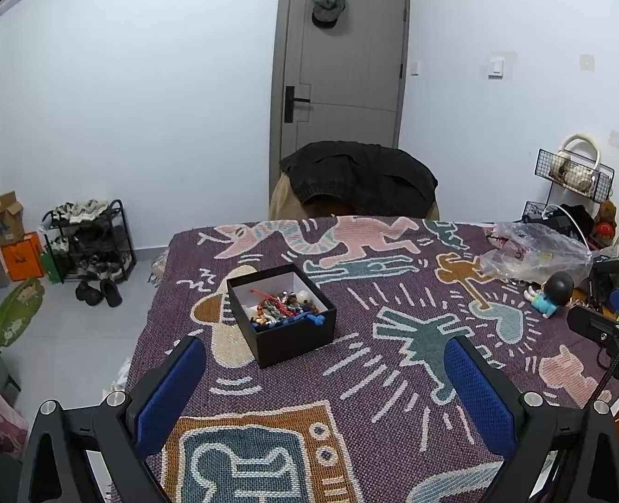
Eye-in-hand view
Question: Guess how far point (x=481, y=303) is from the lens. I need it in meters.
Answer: 0.43

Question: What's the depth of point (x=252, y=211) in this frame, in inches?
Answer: 74

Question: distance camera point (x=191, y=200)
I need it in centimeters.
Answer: 173

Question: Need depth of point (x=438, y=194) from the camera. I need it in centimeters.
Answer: 149

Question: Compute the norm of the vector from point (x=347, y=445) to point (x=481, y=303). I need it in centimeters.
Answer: 35

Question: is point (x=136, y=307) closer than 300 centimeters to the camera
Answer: Yep

